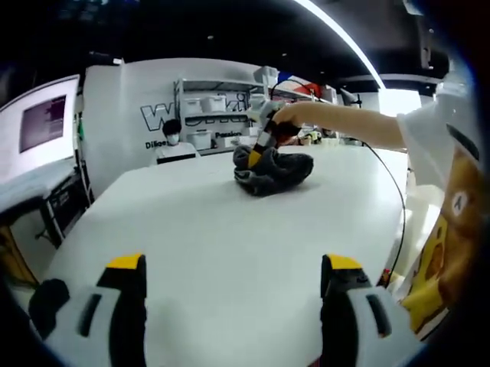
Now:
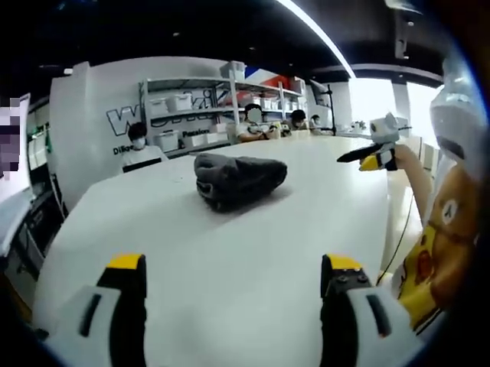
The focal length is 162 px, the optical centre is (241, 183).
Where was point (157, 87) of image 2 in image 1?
[192, 87]
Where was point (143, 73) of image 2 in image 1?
[178, 73]
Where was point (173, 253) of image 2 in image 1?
[214, 220]
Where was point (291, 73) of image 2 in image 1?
[322, 82]
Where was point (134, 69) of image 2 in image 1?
[169, 69]
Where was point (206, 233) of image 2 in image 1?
[244, 208]
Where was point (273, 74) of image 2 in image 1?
[305, 82]
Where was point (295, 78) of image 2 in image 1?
[327, 86]
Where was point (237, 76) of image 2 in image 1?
[270, 81]
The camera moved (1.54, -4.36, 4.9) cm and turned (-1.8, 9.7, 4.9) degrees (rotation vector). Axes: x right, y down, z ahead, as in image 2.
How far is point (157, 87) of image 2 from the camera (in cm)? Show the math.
Match in image 1: (192, 87)
Lens distortion: too large to triangulate
Depth ~ 207.0 cm
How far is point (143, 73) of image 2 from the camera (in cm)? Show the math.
Match in image 1: (178, 73)
Lens distortion: too large to triangulate
Depth ~ 190.3 cm
